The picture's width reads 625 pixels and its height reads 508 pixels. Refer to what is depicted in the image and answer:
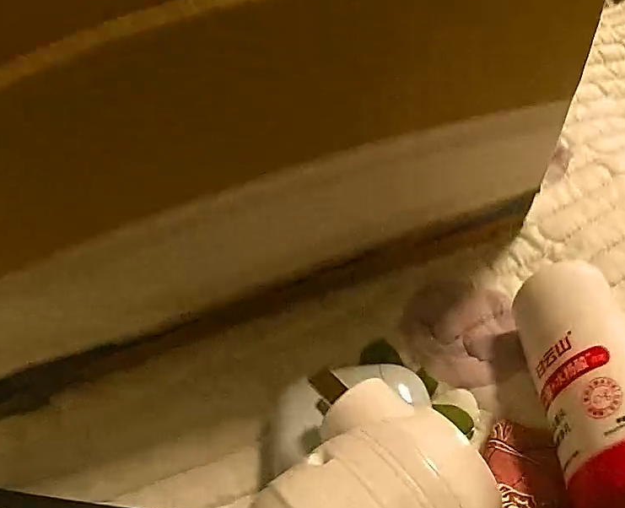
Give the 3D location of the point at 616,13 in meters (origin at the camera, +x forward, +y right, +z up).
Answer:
(0.311, 0.223, 0.195)

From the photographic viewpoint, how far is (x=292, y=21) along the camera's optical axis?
0.324 ft

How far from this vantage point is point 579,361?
0.400ft

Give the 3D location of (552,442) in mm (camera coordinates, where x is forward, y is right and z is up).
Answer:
(133, 71, -51)

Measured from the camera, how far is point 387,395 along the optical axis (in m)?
0.108

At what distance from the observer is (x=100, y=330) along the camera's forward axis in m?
0.137

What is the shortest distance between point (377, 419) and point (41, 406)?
12.3 cm

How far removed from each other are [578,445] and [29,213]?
0.138m

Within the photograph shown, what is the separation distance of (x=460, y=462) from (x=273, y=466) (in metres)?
0.066

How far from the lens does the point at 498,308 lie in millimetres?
175

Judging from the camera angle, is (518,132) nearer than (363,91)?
No

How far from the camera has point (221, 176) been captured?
0.389 feet

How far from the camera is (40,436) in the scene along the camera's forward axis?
149 mm

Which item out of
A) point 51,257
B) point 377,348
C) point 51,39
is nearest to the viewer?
point 51,257

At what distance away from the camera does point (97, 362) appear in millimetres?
157

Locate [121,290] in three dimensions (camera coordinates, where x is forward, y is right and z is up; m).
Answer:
(0.129, -0.049, -0.008)

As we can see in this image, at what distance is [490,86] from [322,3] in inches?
2.17

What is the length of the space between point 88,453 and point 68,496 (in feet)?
0.052

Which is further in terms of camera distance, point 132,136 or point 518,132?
point 518,132

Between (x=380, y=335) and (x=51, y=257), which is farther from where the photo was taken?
(x=380, y=335)

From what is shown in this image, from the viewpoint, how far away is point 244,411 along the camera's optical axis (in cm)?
15.6

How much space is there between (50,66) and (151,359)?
4.47 inches

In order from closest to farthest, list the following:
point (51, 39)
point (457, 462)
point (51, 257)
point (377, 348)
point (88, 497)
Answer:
point (457, 462) < point (51, 257) < point (88, 497) < point (377, 348) < point (51, 39)
